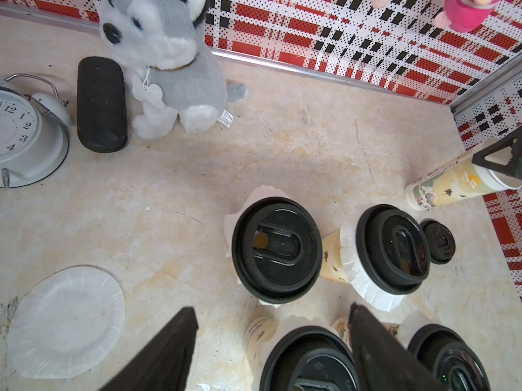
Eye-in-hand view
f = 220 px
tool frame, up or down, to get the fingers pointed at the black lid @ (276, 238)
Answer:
Down
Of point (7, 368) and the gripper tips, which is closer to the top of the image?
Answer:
The gripper tips
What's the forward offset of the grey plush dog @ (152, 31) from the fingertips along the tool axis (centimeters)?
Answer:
22.5 centimeters
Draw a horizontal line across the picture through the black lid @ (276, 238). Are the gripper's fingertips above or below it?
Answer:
Below
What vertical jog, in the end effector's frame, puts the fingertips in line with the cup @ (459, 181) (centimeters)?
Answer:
Down by 7.0 centimeters
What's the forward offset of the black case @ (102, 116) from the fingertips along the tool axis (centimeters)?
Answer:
28.5 centimeters
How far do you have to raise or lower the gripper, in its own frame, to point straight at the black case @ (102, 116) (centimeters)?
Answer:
Up by 3.5 centimeters
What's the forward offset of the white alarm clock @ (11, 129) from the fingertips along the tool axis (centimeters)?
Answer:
22.7 centimeters
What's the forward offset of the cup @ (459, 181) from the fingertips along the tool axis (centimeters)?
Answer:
29.3 centimeters
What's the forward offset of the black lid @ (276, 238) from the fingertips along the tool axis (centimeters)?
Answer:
9.5 centimeters
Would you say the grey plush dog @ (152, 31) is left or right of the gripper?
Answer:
Left
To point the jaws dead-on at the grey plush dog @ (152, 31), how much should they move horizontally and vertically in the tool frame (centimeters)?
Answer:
Left by 13.0 centimeters / up by 12.7 centimeters
